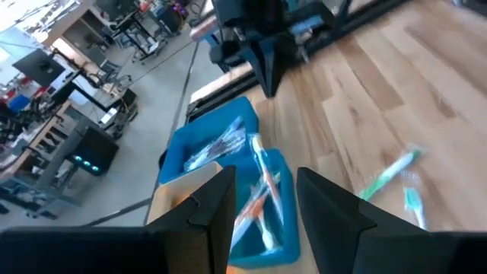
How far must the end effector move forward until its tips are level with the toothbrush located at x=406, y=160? About 9.3 inches, forward only.
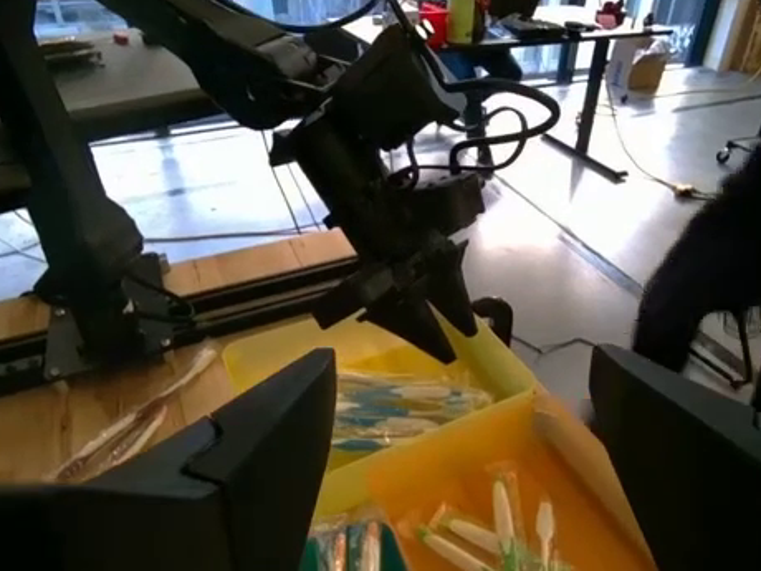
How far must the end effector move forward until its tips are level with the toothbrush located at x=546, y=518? About 9.2 inches, forward only.
